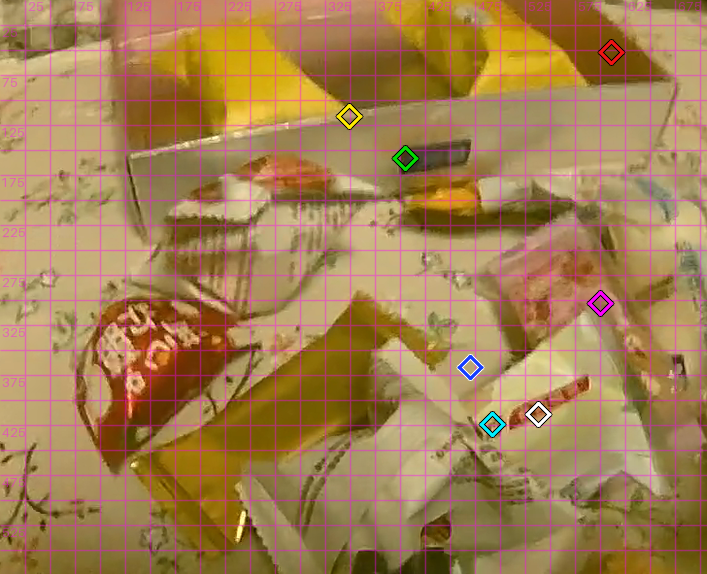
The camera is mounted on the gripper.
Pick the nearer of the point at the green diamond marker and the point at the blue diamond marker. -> the point at the blue diamond marker
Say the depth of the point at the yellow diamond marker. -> 281 mm
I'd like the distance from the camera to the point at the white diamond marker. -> 213 mm
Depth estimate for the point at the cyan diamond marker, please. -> 218 mm
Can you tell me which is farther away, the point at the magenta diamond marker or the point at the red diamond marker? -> the point at the red diamond marker
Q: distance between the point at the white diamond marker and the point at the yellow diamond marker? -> 139 mm
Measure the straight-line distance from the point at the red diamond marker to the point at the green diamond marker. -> 146 mm
